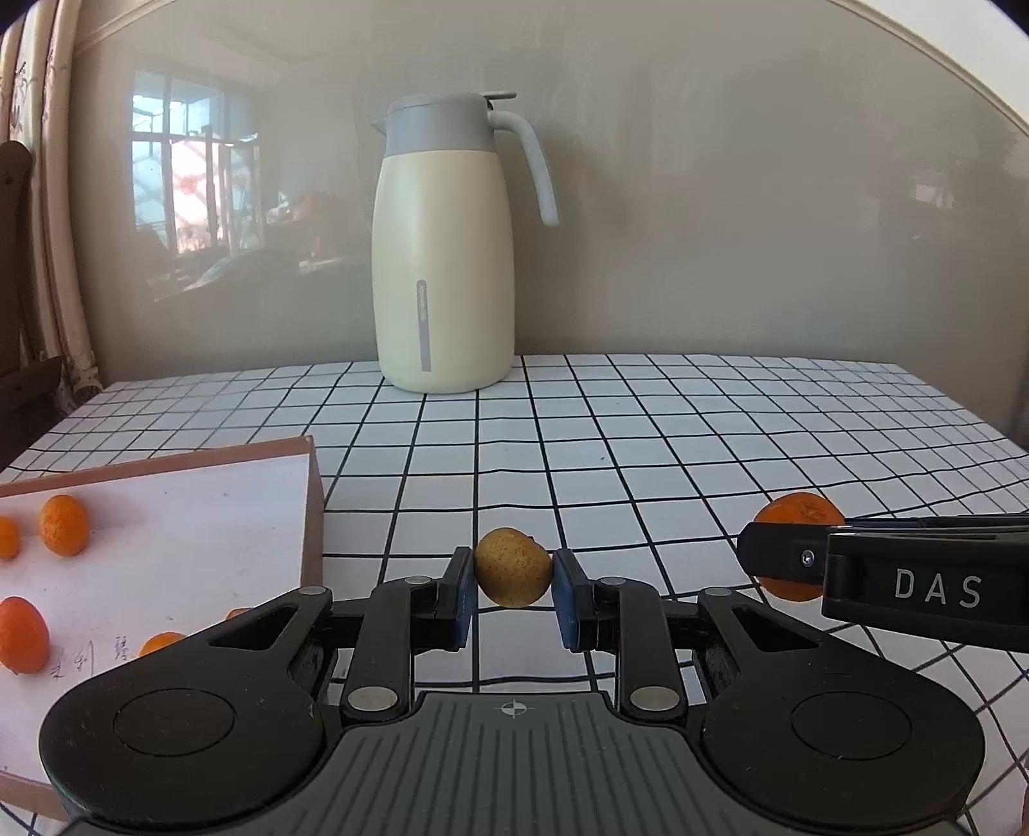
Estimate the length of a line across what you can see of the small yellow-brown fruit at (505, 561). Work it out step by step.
Real size ~ 2.6 cm
Edge pixels: (481, 537), (541, 597)
Apparent size = sqrt((541 - 481)**2 + (597 - 537)**2) = 85 px
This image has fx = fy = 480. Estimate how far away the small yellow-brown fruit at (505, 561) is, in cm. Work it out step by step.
Depth = focal length * real size / apparent size = 480 * 2.6 / 85 = 14.7 cm
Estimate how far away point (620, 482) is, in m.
0.304
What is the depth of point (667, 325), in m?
0.542
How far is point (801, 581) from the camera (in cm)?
12.1
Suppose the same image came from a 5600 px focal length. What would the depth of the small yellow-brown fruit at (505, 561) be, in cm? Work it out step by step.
Depth = focal length * real size / apparent size = 5600 * 2.6 / 85 = 171.3 cm
